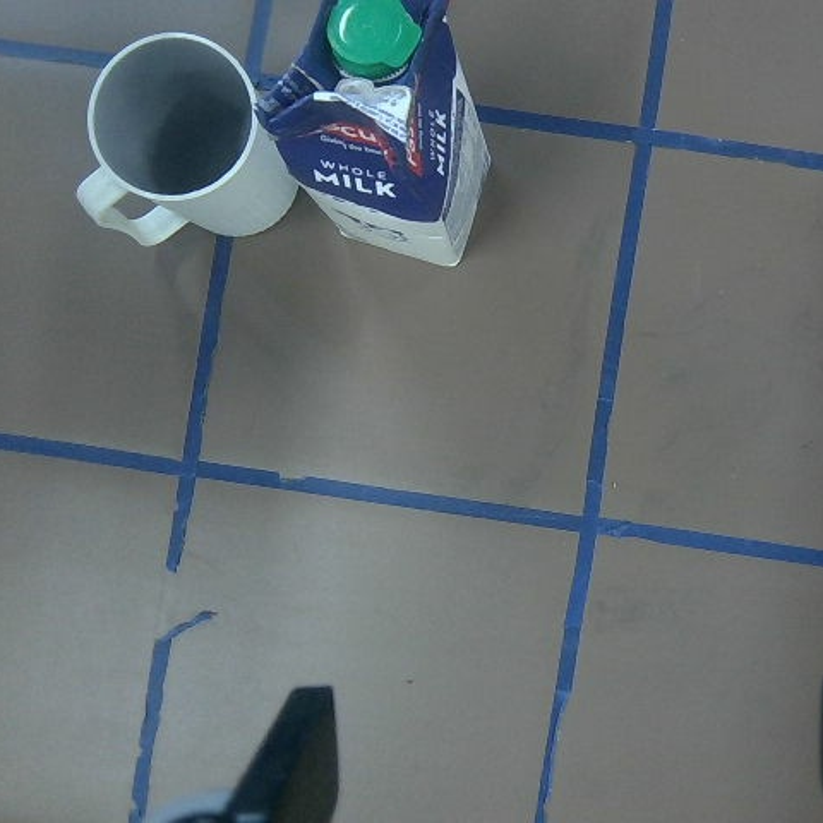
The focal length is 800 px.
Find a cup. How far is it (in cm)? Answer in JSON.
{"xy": [177, 138], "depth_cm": 46.1}
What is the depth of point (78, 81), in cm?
48.5
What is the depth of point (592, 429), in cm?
48.5
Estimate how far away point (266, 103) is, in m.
0.286
